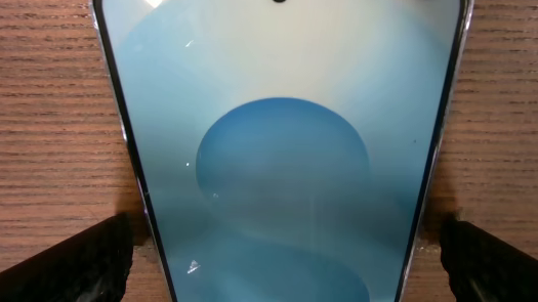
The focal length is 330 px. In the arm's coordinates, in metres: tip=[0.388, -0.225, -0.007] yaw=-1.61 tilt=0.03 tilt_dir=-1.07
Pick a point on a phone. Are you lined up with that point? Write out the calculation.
Phone: at (283, 59)
Spot straight below the gripper: (290, 235)
Offset right in the picture ≈ -0.002 m
Offset up in the picture ≈ 0.053 m
Picture right, in the arm's axes = (cos(yaw), sin(yaw)) = (cos(-1.61), sin(-1.61)) = (-0.039, -0.999)
Picture up, in the arm's axes = (-sin(yaw), cos(yaw)) = (0.999, -0.039)
Move = offset right · picture right + offset up · picture up = -0.002 · (-0.039, -0.999) + 0.053 · (0.999, -0.039) = (0.053, 0.000) m
Target = tip + move = (0.388, -0.225) + (0.053, 0.000) = (0.441, -0.225) m
Length of the move = √(0.053² + 0.000²) = 0.053 m
Lined up (within 0.02 m)? 0.053 ≥ 0.02, so no
